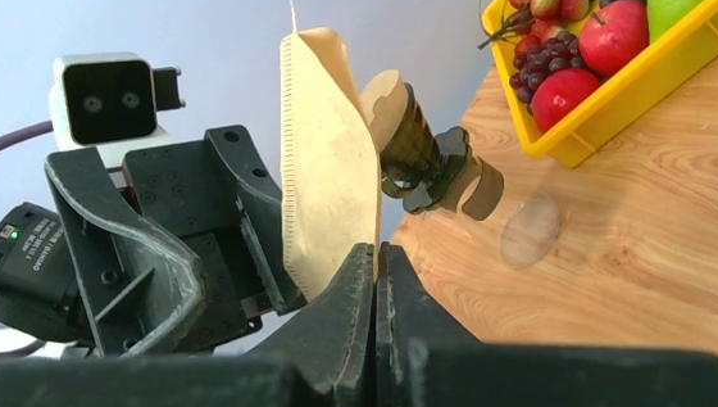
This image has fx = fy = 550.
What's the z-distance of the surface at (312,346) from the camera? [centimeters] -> 8.0 cm
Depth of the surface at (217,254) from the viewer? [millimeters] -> 258 mm
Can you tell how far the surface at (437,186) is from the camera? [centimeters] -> 51.6 cm
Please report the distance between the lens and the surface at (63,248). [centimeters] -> 30.3 cm
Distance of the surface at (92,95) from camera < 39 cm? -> Yes
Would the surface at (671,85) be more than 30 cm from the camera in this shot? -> Yes
